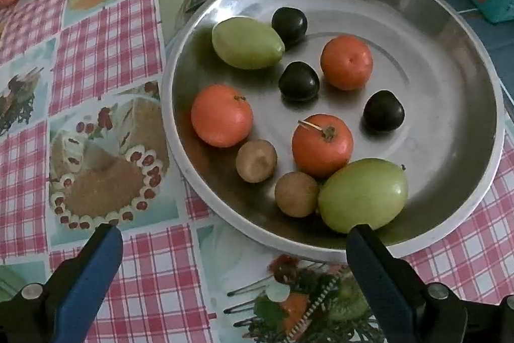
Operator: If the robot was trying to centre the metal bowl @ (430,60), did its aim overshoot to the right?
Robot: No.
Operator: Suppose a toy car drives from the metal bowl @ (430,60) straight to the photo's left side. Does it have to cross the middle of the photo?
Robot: Yes.
